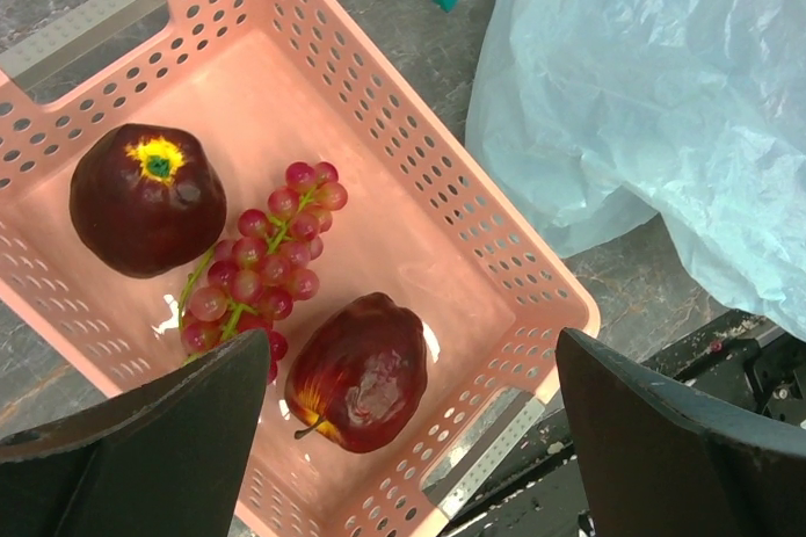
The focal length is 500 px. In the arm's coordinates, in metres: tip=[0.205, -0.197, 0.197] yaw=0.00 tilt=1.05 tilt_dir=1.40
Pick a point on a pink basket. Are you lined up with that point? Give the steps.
Pink basket: pixel (476, 249)
Going straight down, the gripper lands at: (349, 347)
Offset right in the image ≈ 0.088 m
Offset up in the image ≈ 0.064 m
Image right, in the arm's axes = (cos(yaw), sin(yaw)) = (cos(0.00), sin(0.00)) = (1.000, 0.000)
Image up, in the arm's axes = (-sin(yaw), cos(yaw)) = (0.000, 1.000)
Move = offset right × image right + offset up × image up = 0.088 × (1.000, 0.000) + 0.064 × (0.000, 1.000) = (0.088, 0.064) m
Goal = tip + move = (0.205, -0.197) + (0.088, 0.064) = (0.293, -0.133) m
Distance to move = √(0.088² + 0.064²) = 0.109 m
Lined up (within 0.02 m)? 0.109 ≥ 0.02, so no
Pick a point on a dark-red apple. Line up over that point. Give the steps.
Dark-red apple: pixel (363, 371)
Going straight down, the gripper lands at: (349, 347)
Offset right in the image ≈ 0.008 m
Offset up in the image ≈ -0.012 m
Image right, in the arm's axes = (cos(yaw), sin(yaw)) = (cos(0.00), sin(0.00)) = (1.000, 0.000)
Image up, in the arm's axes = (-sin(yaw), cos(yaw)) = (0.000, 1.000)
Move = offset right × image right + offset up × image up = 0.008 × (1.000, 0.000) + (-0.012) × (0.000, 1.000) = (0.008, -0.012) m
Goal = tip + move = (0.205, -0.197) + (0.008, -0.012) = (0.213, -0.209) m
Distance to move = √(0.008² + (-0.012)²) = 0.014 m
Lined up already (within 0.02 m)? 0.014 < 0.02, so yes
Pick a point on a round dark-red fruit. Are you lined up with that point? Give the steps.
Round dark-red fruit: pixel (147, 200)
Going straight down, the gripper lands at: (349, 347)
Offset right in the image ≈ -0.096 m
Offset up in the image ≈ 0.066 m
Image right, in the arm's axes = (cos(yaw), sin(yaw)) = (cos(0.00), sin(0.00)) = (1.000, 0.000)
Image up, in the arm's axes = (-sin(yaw), cos(yaw)) = (0.000, 1.000)
Move = offset right × image right + offset up × image up = -0.096 × (1.000, 0.000) + 0.066 × (0.000, 1.000) = (-0.096, 0.066) m
Goal = tip + move = (0.205, -0.197) + (-0.096, 0.066) = (0.109, -0.131) m
Distance to move = √((-0.096)² + 0.066²) = 0.116 m
Lined up (within 0.02 m)? 0.116 ≥ 0.02, so no
